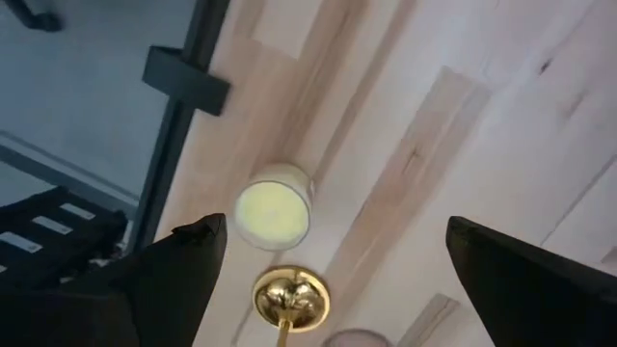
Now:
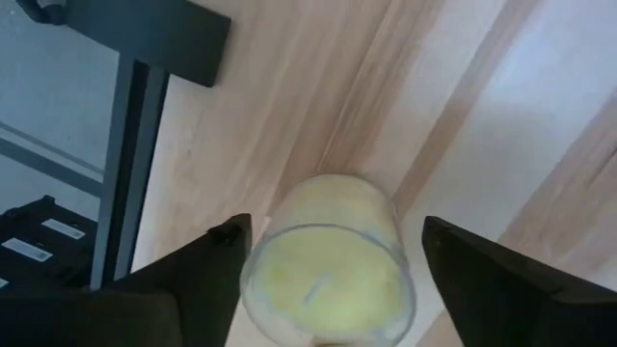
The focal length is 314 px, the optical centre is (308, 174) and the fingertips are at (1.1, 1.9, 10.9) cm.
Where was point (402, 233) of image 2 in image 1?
[314, 201]
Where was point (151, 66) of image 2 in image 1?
[186, 104]
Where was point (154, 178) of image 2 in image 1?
[180, 168]
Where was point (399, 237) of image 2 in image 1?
[311, 204]
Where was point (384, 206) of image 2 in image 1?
[306, 183]
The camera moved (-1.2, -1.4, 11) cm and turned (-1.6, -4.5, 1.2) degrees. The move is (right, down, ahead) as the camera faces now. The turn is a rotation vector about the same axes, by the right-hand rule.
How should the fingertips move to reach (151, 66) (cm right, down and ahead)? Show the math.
Match in image 1: (186, 104)
Lens distortion: small
With the camera's turn undone = (186, 104) rotated by (1.6, 4.5, -1.2) degrees = (211, 99)
Parallax in x = 211 - 151 = 60 px
Pixels from centre = 211 - 308 = -97 px
Depth = (focal length * move right - pixels from centre * move ahead) / parallax = (314 * (-1.2) - (-97) * 11) / 60 = (-376.8 - (-1067)) / 60 = 690.2 / 60 = 11.5 cm
Right of the camera = (x - centre x) * depth / focal length = (151 - 308) * 11.5 / 314 = -5.8 cm
Down from the camera = (y - centre y) * depth / focal length = (66 - 174) * 11.5 / 314 = -4.0 cm
Offset = (right, down, depth) - fingertips = (-5.8, -4.0, 11.5) - (1.1, 1.9, 10.9) = (-6.9, -5.9, 0.6) cm
Between the fingers? no
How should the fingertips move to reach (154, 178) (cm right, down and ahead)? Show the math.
Match in image 1: (180, 168)
Lens distortion: small
With the camera's turn undone = (180, 168) rotated by (1.6, 4.5, -1.2) degrees = (208, 162)
Parallax in x = 208 - 154 = 54 px
Pixels from centre = 208 - 308 = -100 px
Depth = (focal length * move right - pixels from centre * move ahead) / parallax = (314 * (-1.2) - (-100) * 11) / 54 = (-376.8 - (-1100)) / 54 = 723.2 / 54 = 13.4 cm
Right of the camera = (x - centre x) * depth / focal length = (154 - 308) * 13.4 / 314 = -6.6 cm
Down from the camera = (y - centre y) * depth / focal length = (178 - 174) * 13.4 / 314 = 0.2 cm
Offset = (right, down, depth) - fingertips = (-6.6, 0.2, 13.4) - (1.1, 1.9, 10.9) = (-7.7, -1.7, 2.5) cm
Between the fingers? no
